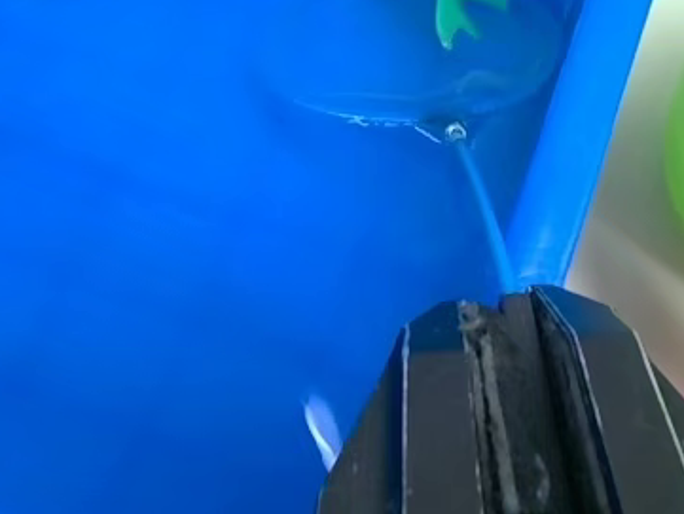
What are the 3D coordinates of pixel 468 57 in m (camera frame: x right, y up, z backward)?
(0.032, 0.049, -0.184)

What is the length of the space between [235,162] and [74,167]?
0.134ft

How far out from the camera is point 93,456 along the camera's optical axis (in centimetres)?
17.1

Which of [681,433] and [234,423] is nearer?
[681,433]

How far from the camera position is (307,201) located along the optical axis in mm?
183

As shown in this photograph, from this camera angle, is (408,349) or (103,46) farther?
(103,46)

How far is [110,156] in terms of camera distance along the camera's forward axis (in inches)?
7.71

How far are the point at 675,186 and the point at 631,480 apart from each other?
14.2 cm

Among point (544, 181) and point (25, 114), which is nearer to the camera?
point (544, 181)

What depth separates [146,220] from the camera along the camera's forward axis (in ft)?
0.619

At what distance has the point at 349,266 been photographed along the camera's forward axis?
0.177 m

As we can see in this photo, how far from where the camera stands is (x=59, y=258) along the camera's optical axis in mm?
189

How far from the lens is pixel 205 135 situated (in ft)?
0.635

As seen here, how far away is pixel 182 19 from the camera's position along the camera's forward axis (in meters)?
0.205

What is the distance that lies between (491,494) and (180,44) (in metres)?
0.170

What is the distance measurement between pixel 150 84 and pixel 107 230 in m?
0.040

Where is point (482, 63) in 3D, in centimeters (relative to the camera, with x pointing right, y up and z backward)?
(3.5, 4.8, -18.3)
